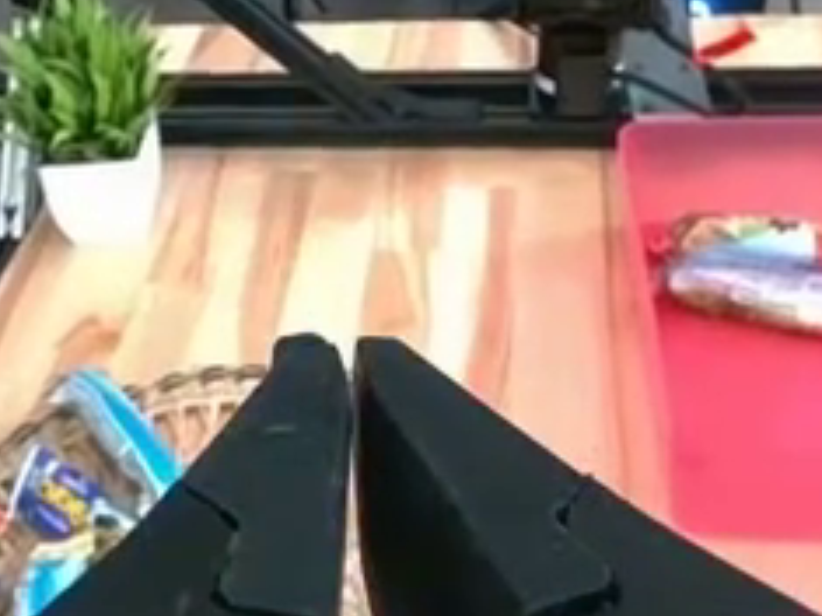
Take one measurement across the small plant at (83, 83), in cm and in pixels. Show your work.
Real size ~ 9.7 cm
Opposite edges: (12, 36), (148, 127)
Size in pixels = sqrt((148 - 12)**2 + (127 - 36)**2) = 164 px
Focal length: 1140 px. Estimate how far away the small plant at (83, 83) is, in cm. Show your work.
Depth = focal length * real size / size in pixels = 1140 * 9.7 / 164 = 67.4 cm
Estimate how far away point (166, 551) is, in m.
0.066
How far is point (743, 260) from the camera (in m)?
0.616
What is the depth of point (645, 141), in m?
0.666
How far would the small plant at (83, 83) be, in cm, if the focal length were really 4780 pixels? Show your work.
Depth = focal length * real size / size in pixels = 4780 * 9.7 / 164 = 282.7 cm
